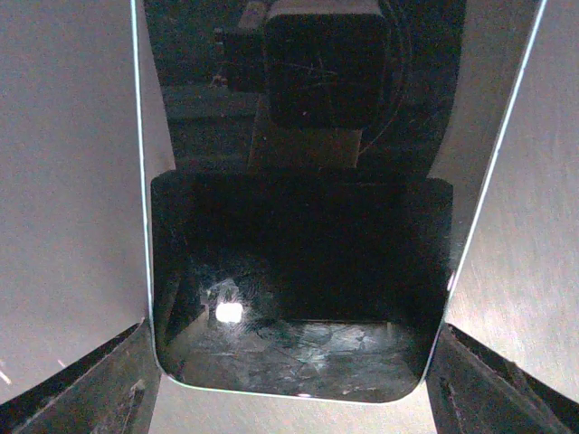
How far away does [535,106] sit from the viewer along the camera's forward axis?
0.076 metres

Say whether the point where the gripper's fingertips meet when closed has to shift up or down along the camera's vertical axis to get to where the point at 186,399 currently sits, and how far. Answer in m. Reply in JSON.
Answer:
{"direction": "down", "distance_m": 0.021}

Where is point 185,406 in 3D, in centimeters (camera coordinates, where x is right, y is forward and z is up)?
(-3.2, 10.7, -5.6)

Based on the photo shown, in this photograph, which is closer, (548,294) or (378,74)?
(378,74)

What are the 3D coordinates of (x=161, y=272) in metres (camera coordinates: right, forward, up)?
(-0.031, 0.086, -0.013)

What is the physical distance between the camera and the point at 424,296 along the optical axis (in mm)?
87

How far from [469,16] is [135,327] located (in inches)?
3.78

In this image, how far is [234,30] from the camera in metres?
0.069

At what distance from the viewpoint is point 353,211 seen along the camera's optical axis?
0.264ft

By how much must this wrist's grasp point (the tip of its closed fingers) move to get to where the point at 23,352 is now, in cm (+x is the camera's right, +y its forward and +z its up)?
(-7.6, 0.4, -0.4)

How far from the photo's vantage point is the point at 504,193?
83 mm

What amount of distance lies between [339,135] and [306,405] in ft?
0.266

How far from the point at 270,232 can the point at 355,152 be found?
0.026 m

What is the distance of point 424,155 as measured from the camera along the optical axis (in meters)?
0.078

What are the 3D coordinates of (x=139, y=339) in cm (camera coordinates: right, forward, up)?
(-3.3, 7.8, -2.6)

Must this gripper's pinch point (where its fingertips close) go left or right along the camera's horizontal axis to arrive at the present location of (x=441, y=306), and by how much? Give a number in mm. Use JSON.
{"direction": "right", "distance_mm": 37}

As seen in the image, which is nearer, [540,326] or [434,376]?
[434,376]

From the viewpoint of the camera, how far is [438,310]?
8.8 cm

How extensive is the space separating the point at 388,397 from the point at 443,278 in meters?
0.035

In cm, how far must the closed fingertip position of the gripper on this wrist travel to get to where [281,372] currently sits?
0.8

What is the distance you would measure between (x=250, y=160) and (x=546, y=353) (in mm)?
99

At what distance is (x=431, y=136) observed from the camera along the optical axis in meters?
0.077

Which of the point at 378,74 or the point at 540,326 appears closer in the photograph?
the point at 378,74

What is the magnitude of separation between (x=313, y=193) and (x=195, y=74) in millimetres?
35

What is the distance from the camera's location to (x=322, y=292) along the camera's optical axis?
8.6 cm
